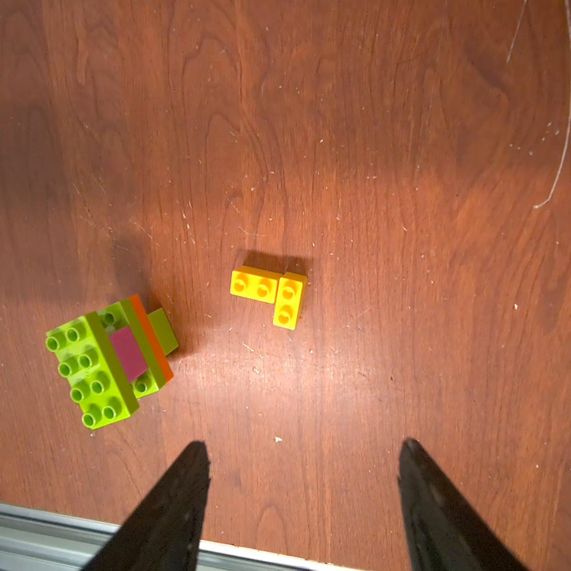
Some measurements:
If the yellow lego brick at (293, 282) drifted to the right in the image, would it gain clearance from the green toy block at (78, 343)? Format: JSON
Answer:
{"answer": "yes"}
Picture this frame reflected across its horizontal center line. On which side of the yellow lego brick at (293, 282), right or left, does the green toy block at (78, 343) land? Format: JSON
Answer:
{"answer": "left"}
